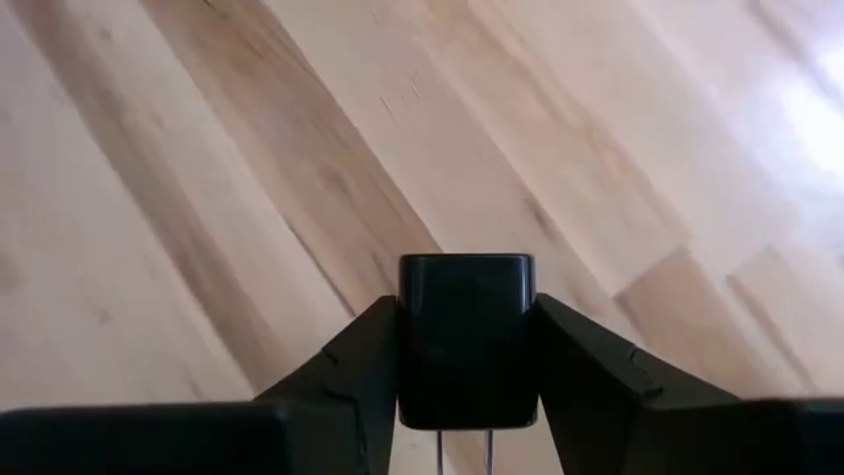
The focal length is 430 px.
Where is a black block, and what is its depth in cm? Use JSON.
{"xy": [467, 335], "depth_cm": 9.7}
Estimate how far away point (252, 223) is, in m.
0.169
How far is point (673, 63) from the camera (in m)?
0.186
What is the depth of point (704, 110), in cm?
18.4
